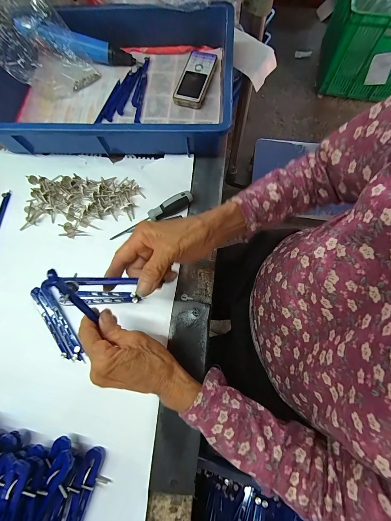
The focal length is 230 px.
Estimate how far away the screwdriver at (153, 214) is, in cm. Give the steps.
Edges: (110, 240), (191, 194)
True size across the line of sight ≈ 15.1 cm
Apparent size = √((191 − 110)² + (240 − 194)²) = 93 px
Depth = focal length × true size / apparent size = 230 × 15.1 / 93 = 37.3 cm
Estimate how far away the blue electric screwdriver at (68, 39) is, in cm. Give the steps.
Edges: (14, 22), (135, 65)
True size across the line of sight ≈ 25.0 cm
Apparent size = √((135 − 14)² + (65 − 22)²) = 128 px
Depth = focal length × true size / apparent size = 230 × 25.0 / 128 = 44.9 cm
